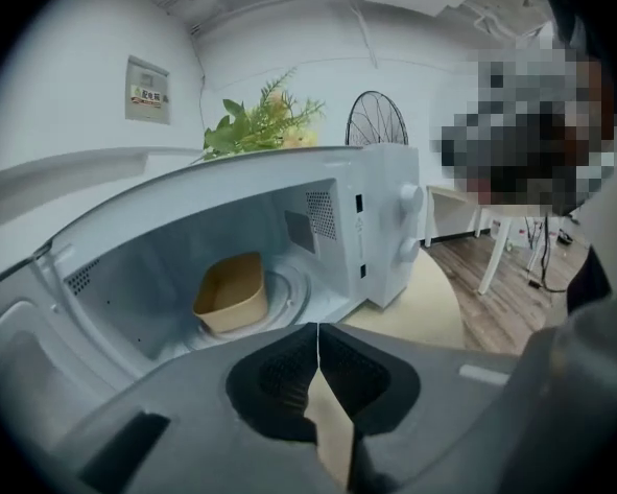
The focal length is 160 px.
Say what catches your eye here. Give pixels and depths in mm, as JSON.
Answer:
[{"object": "tan container", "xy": [231, 292], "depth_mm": 286}]

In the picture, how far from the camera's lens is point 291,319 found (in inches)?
8.66

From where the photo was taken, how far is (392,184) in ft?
0.53

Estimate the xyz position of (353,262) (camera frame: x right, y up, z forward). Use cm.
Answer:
(6.1, -2.2, 20.9)

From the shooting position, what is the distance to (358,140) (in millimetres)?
934

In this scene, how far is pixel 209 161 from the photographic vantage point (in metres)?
0.10

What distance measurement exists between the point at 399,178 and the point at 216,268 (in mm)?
361

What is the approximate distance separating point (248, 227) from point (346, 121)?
4.743 ft

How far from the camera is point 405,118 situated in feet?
3.67

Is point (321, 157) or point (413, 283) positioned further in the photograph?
point (413, 283)

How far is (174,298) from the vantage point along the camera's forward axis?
0.28m

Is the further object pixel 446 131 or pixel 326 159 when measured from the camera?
pixel 446 131

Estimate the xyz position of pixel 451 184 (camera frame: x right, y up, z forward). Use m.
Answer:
(1.639, 0.733, 1.347)

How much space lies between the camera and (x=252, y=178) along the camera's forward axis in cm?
11.9

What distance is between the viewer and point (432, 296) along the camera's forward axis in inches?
9.57

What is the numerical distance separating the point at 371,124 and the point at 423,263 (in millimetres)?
1040

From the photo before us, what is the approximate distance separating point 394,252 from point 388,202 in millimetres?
74

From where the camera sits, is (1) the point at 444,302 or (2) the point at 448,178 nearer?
(1) the point at 444,302
